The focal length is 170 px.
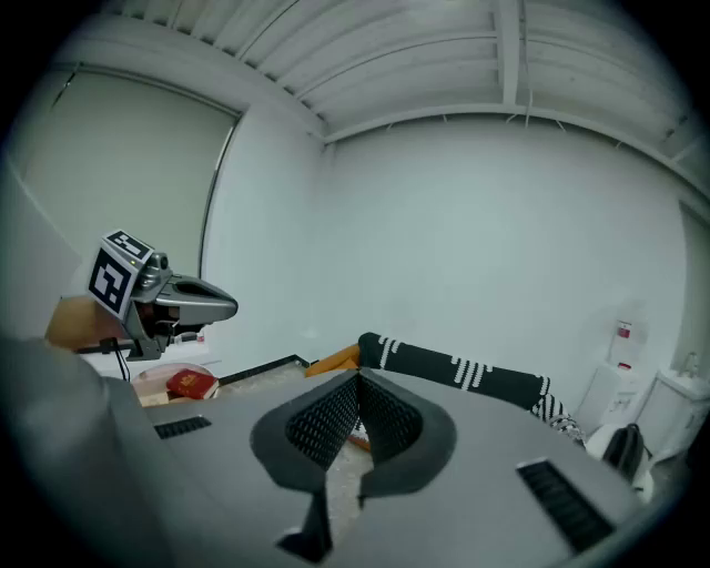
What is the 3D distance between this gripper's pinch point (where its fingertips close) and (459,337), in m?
1.24

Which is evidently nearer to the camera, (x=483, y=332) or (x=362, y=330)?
(x=483, y=332)

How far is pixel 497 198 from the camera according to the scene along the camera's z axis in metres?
0.91

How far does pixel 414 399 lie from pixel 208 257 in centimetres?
152.2

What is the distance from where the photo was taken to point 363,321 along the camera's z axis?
1471 millimetres

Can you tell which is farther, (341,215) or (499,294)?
(341,215)

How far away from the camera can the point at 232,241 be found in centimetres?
114.7

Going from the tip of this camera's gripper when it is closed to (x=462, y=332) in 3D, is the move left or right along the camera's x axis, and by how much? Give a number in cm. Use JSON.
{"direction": "right", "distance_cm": 73.7}

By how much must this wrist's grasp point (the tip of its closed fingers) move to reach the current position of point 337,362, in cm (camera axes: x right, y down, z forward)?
(-13.9, 47.3, 99.3)

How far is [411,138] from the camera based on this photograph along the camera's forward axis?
122.0 cm

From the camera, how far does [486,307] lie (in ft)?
3.20

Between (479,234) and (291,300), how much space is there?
5.880 ft

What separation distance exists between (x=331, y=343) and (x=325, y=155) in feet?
7.07

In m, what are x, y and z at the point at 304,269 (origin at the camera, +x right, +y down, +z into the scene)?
(-0.605, -0.194, 1.808)

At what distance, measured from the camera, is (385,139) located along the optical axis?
4.442ft

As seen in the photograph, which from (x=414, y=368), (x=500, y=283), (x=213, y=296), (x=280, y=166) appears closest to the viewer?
(x=213, y=296)

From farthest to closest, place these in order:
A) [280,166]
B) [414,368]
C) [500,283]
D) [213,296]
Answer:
[280,166] → [414,368] → [500,283] → [213,296]

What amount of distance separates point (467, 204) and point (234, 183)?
5.961 feet

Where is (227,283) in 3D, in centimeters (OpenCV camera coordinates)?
(-106.4, -2.4, 116.2)

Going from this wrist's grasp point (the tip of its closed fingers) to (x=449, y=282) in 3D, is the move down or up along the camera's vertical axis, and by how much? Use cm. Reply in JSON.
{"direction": "up", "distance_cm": 8.2}

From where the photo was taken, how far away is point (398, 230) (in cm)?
131.0

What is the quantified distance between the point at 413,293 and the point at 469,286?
41.2 cm

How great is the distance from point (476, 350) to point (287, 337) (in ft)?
5.81

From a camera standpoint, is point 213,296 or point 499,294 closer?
point 213,296

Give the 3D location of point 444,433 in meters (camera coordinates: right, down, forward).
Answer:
(0.031, 0.053, 0.045)

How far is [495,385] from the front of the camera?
2.774 feet

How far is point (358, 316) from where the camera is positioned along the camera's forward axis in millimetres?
1497
